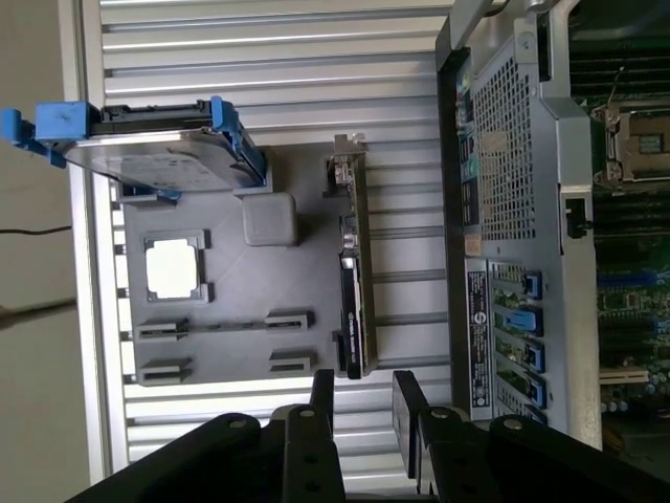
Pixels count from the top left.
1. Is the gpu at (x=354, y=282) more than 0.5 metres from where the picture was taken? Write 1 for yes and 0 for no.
0
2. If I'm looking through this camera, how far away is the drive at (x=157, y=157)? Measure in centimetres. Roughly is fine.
25 centimetres
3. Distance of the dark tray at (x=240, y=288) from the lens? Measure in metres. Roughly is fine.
0.37 metres
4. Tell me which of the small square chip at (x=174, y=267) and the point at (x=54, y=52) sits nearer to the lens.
the small square chip at (x=174, y=267)
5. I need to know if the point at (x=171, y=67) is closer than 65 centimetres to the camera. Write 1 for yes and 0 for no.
1
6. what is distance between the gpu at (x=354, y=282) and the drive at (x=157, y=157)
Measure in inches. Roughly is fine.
6 inches
